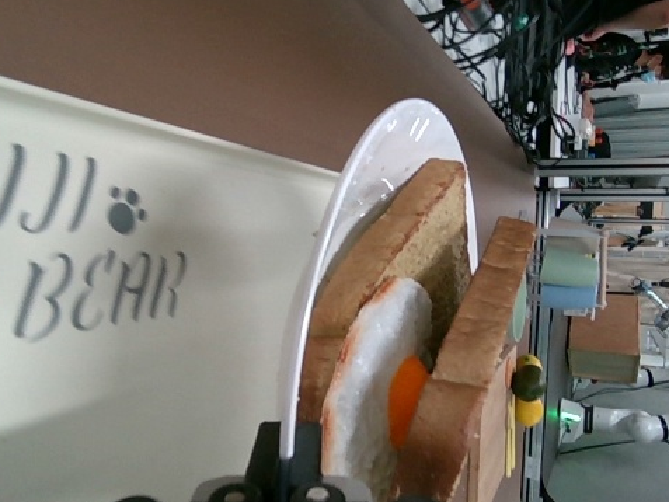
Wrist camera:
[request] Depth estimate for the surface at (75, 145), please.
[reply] 200 mm
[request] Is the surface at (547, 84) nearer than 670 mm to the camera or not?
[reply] no
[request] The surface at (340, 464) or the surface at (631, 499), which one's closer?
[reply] the surface at (340, 464)
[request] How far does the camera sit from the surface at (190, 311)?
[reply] 260 mm
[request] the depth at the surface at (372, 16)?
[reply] 447 mm
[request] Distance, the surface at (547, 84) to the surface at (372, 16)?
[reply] 852 mm
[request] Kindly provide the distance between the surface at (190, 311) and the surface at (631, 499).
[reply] 2502 mm
